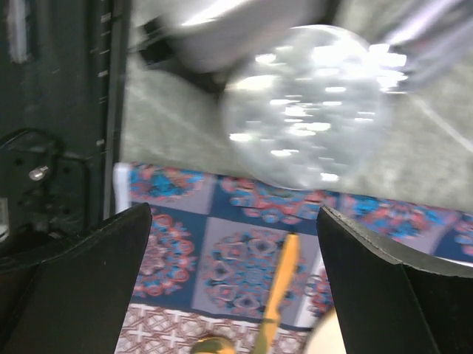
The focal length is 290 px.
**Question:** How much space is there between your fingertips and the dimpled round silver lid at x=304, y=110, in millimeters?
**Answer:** 64

